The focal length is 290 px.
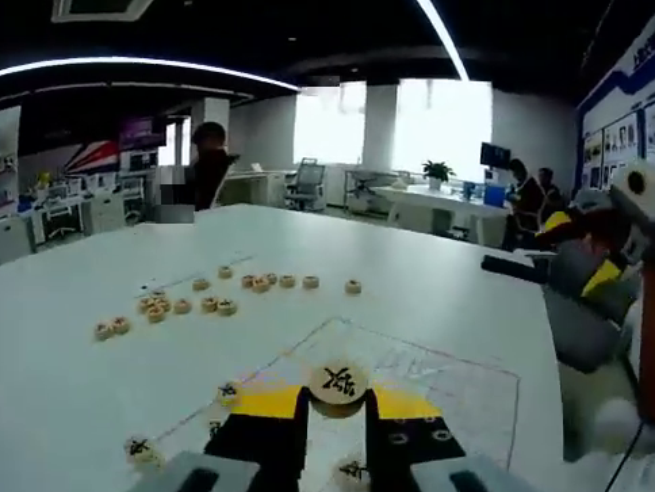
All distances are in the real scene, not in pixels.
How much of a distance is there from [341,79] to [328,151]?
59.01 inches

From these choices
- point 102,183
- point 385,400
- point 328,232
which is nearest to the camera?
point 385,400

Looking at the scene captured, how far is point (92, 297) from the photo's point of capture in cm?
35.8

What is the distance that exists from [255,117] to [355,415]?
687.7cm

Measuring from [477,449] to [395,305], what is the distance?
0.843 feet

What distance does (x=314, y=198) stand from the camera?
14.441 feet

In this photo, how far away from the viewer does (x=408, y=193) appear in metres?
2.264

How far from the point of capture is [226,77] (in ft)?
15.412

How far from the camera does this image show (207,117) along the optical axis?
5.458m

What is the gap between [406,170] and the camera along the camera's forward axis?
15.225 ft

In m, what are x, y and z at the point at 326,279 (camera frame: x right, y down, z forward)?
(-0.001, 0.058, 0.491)

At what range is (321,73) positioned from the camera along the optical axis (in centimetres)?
485.8

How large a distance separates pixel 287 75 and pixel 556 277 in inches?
218.33

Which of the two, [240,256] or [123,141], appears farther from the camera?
[123,141]

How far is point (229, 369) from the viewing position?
10.17 inches

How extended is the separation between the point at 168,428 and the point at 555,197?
4068 millimetres

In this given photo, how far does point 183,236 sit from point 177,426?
63.3 cm

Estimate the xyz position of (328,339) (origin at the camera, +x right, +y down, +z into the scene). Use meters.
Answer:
(0.001, 0.109, 0.322)

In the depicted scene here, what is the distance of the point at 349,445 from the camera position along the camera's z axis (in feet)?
0.593

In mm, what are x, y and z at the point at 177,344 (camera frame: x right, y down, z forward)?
(-174, 113, 285)

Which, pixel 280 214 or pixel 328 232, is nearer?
pixel 328 232

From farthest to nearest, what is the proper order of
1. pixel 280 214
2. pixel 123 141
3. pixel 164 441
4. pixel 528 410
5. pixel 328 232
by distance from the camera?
pixel 123 141, pixel 280 214, pixel 328 232, pixel 528 410, pixel 164 441
